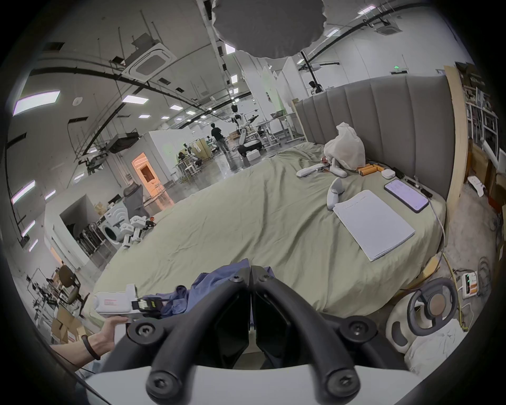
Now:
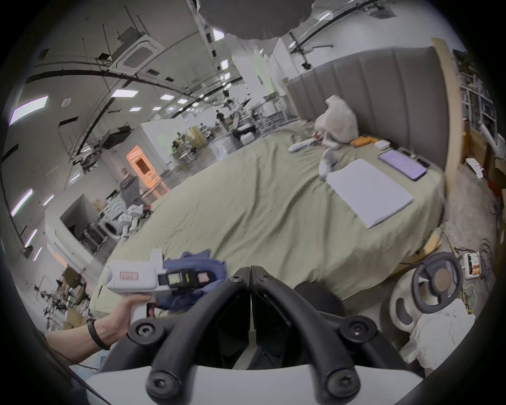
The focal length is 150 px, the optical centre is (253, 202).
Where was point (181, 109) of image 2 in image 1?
[189, 120]
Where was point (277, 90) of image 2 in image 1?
[284, 108]
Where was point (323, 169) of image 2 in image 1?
[330, 199]
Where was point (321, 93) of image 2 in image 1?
[331, 118]
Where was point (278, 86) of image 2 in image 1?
[286, 104]
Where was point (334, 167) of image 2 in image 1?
[341, 197]
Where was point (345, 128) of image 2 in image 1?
[353, 156]
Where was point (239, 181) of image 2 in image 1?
[246, 204]
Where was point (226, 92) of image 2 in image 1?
[234, 107]
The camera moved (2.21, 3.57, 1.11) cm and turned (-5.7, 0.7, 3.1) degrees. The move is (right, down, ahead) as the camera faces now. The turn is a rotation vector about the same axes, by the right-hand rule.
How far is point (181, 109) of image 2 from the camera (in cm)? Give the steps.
Match in image 1: (189, 120)
Lens distortion: too large to triangulate
Estimated depth: about 595.1 cm
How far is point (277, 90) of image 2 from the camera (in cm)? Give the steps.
Match in image 1: (284, 108)
Lens distortion: too large to triangulate
Estimated depth: about 298.0 cm
